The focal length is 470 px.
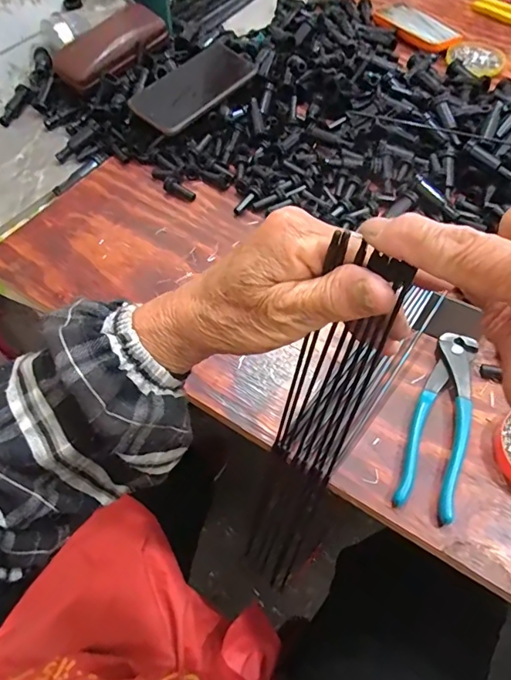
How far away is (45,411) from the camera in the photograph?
25.1 centimetres

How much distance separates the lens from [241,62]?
0.651m

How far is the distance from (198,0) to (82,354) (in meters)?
0.902

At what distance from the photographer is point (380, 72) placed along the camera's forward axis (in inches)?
25.37

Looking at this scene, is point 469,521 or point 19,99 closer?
point 469,521

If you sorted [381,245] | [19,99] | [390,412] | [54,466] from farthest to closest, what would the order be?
[19,99]
[390,412]
[54,466]
[381,245]

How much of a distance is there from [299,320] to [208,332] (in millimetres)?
48

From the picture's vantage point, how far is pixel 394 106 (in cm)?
58.5

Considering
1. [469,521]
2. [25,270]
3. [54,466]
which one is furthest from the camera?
[25,270]

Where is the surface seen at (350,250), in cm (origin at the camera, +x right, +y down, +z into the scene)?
(4.3, -4.1, 21.2)

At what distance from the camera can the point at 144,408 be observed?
0.803ft

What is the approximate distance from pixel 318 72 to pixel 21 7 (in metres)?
0.418

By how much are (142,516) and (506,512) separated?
0.386m

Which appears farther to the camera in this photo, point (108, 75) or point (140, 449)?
point (108, 75)

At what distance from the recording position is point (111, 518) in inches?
22.08

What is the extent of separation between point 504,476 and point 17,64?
805 millimetres

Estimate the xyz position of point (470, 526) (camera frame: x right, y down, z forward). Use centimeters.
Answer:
(15.9, 13.8, 34.8)

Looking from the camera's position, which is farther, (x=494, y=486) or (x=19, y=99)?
(x=19, y=99)

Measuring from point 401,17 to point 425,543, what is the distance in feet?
2.640

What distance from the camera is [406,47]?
0.739 meters

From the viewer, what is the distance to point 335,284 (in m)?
0.207

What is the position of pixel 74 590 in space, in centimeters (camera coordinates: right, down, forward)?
(-19.1, 26.4, 49.0)

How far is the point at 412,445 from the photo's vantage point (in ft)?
1.230
